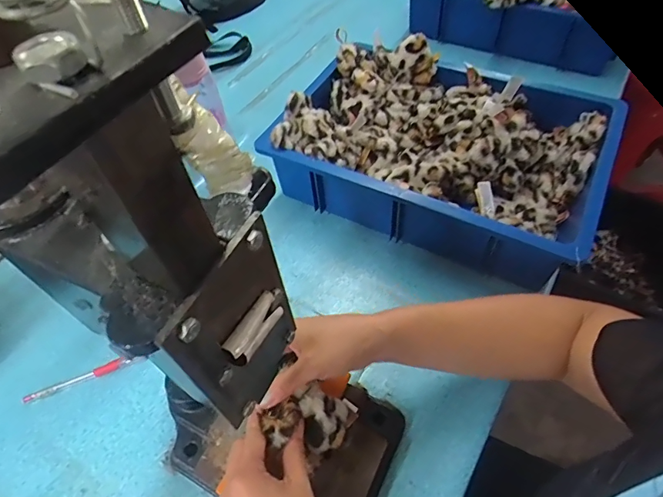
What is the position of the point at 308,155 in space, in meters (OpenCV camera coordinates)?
(-0.032, -0.130, 0.604)

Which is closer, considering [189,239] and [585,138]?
[189,239]

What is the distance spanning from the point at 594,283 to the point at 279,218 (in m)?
1.120

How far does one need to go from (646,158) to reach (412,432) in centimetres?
170.6

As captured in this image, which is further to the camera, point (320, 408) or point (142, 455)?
point (142, 455)

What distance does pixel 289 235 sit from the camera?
2.209ft

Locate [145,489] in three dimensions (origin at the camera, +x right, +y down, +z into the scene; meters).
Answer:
(-0.200, 0.260, 0.465)

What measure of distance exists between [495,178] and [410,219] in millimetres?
150

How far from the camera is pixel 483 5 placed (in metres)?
0.983

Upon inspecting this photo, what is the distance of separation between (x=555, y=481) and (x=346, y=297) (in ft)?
1.253

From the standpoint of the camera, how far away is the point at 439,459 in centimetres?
45.8

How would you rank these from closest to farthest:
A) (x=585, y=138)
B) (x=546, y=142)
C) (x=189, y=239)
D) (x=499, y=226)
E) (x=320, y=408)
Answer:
(x=189, y=239), (x=320, y=408), (x=499, y=226), (x=585, y=138), (x=546, y=142)

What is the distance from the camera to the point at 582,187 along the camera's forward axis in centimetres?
58.2

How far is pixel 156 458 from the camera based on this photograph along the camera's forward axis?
1.581 ft

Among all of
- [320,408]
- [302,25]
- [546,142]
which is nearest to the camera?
[320,408]

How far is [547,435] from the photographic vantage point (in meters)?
1.167

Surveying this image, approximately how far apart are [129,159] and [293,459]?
318 mm

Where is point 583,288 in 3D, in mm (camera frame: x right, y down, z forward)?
(787, 126, 1347)

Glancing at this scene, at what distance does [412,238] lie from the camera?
618 mm

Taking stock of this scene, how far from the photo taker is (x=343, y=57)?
728mm

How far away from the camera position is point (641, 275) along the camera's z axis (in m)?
1.311

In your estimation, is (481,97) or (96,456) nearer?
(96,456)

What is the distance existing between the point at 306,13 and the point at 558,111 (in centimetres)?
77.1
